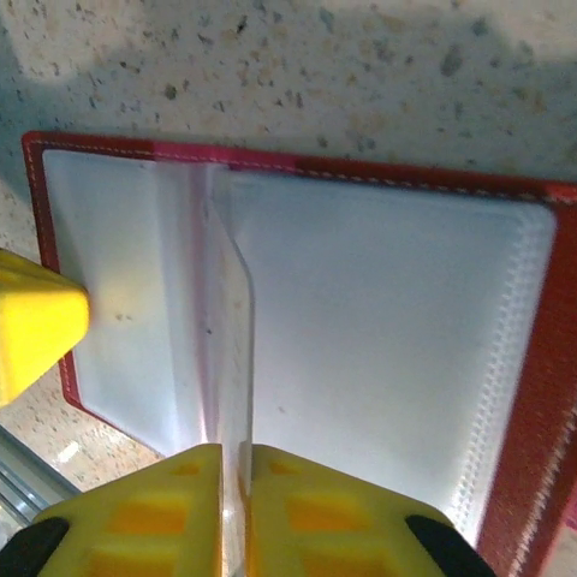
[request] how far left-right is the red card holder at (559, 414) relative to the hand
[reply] 56 mm right
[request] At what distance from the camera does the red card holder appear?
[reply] around 80 mm
